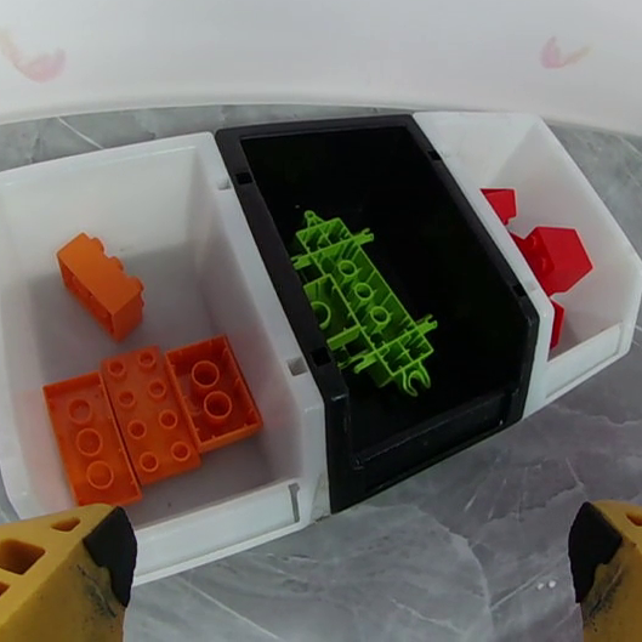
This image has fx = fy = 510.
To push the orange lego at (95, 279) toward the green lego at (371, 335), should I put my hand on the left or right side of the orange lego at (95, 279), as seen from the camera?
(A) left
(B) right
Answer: (A) left
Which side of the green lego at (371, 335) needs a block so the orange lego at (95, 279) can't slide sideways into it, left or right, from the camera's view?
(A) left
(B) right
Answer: (A) left
